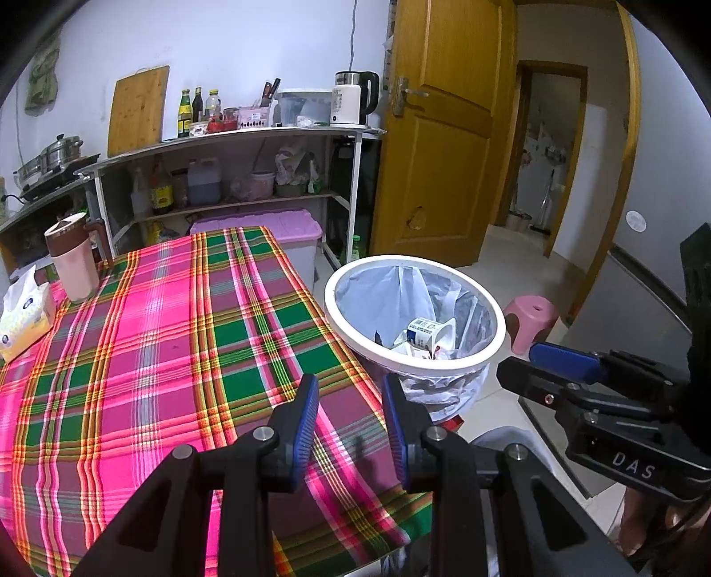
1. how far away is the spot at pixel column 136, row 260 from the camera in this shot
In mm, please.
Close to 391 millimeters.
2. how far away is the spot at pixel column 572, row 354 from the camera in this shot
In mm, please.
Close to 131 millimeters.
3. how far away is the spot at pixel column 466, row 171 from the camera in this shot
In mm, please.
Close to 1197 millimeters.
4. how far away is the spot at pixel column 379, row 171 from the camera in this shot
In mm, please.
Close to 1038 millimeters.
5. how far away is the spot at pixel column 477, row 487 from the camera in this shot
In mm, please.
Close to 53 millimeters.
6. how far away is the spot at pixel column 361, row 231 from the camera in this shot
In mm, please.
Close to 1252 millimeters.
